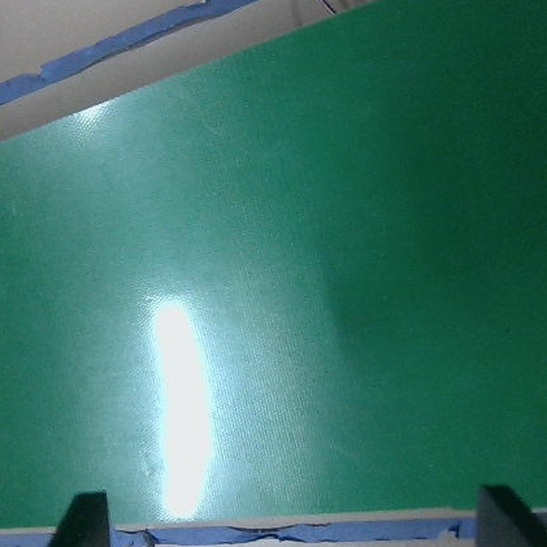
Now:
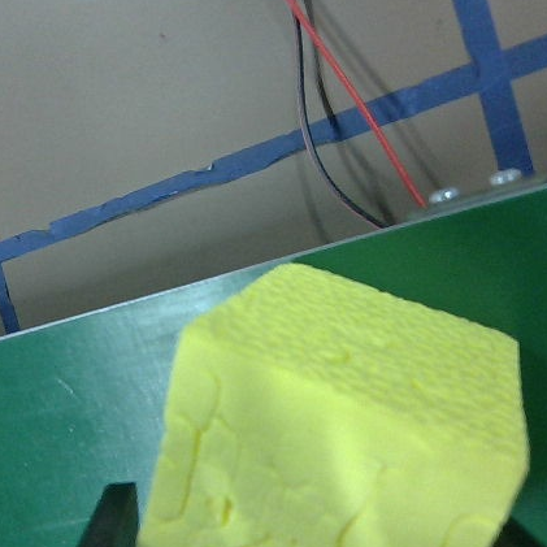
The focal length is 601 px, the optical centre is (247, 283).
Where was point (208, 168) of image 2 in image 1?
[202, 1]
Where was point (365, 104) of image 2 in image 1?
out of view
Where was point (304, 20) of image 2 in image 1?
out of view
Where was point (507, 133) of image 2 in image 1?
out of view
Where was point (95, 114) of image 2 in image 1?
out of view
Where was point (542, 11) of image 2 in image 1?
out of view
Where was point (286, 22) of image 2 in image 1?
out of view
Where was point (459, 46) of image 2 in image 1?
out of view
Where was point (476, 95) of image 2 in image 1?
out of view
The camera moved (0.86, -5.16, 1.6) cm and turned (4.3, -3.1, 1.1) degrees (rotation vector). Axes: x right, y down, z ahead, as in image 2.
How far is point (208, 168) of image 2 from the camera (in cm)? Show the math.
Same point in image 1: (202, 1)
Lens distortion: small
With the camera's turn undone = (202, 1) rotated by (-4.3, 3.1, -1.1) degrees = (231, 56)
Disparity in y = 56 - 168 = -112 px
Pixels from centre = 56 - 283 = -227 px
Depth = (focal length * move down - pixels from centre * move ahead) / disparity = (601 * (-5.16) - (-227) * 1.6) / (-112) = (-3101.16 - (-363.2)) / (-112) = -2737.96 / (-112) = 24.4 cm
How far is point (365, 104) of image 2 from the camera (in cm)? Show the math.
Same point in image 1: out of view, so can't triangulate
Estimated depth ≈ 20.8 cm
